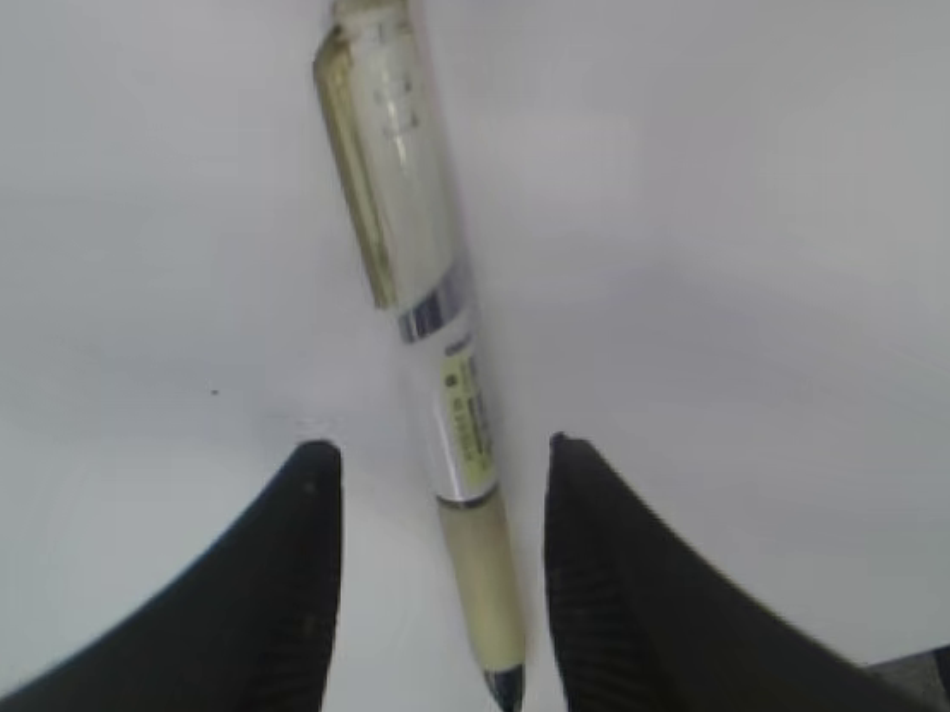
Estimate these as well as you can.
### What move in the gripper's own frame would carry the fingertips to the pen located at (421, 361)?
left 0 centimetres, up 1 centimetre, forward 2 centimetres

